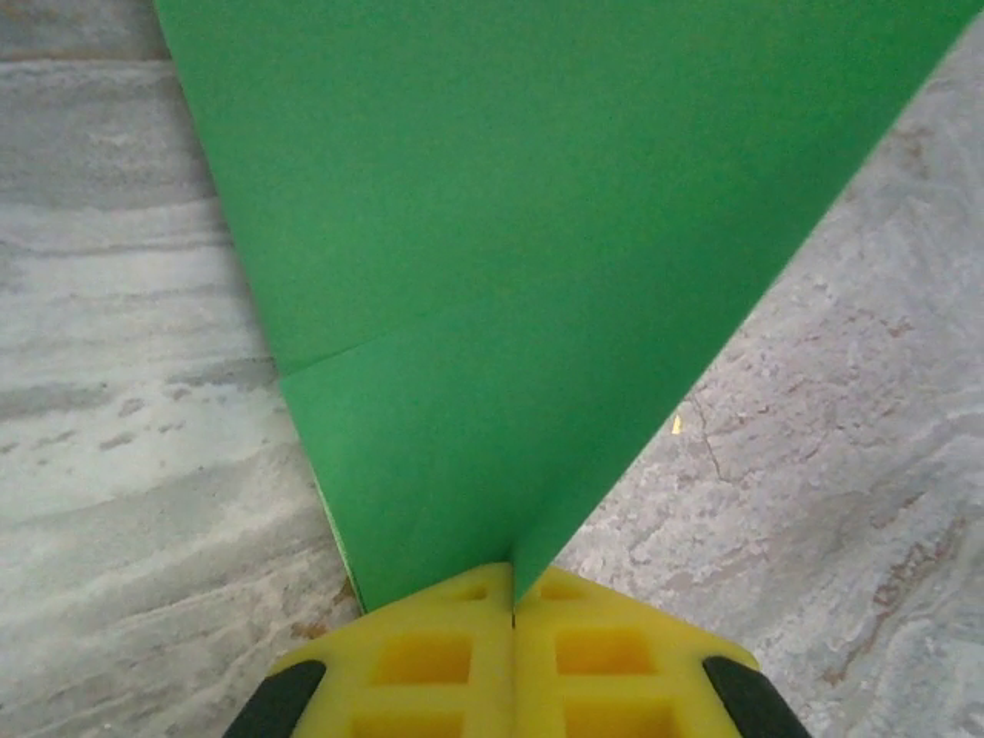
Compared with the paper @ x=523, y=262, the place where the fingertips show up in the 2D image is lower.
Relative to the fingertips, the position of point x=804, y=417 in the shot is higher.
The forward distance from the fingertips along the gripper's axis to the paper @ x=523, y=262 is 1 in.
